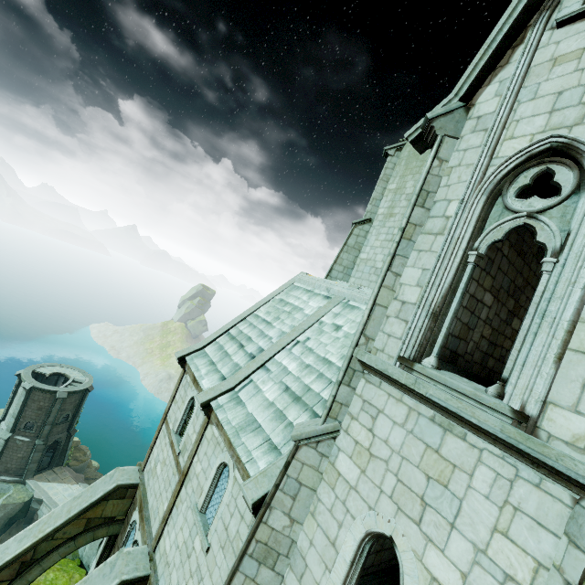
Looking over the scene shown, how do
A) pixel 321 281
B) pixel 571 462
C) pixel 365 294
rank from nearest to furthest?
1. pixel 571 462
2. pixel 365 294
3. pixel 321 281

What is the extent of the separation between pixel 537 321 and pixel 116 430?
74.2 meters

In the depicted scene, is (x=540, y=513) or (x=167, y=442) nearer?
(x=540, y=513)

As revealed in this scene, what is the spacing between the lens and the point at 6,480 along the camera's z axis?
30.5 meters

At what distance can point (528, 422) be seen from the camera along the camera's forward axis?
362 cm

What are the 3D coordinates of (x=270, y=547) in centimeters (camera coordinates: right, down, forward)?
(-45, 508, 583)

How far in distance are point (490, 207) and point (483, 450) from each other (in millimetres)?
3893

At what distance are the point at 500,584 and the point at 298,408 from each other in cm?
557

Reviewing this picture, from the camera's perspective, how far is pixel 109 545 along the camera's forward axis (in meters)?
13.2

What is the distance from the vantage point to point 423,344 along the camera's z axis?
5082mm

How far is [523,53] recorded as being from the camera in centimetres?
536

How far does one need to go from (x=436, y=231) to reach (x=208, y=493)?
964 cm

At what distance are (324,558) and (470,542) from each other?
8.89 feet

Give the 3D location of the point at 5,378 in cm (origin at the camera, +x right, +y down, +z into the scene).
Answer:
(-6301, 1899, 6431)

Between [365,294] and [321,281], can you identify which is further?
[321,281]

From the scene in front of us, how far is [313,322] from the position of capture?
1168 centimetres

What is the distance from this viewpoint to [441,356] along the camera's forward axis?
22.7 ft

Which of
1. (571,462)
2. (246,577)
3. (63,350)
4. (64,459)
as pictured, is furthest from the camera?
(63,350)

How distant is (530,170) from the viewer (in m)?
4.84

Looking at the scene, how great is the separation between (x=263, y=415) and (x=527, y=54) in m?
10.2

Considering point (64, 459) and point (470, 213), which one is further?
point (64, 459)

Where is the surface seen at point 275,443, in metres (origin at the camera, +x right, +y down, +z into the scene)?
(-0.45, 4.05, 7.83)

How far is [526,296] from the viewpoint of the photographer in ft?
28.8
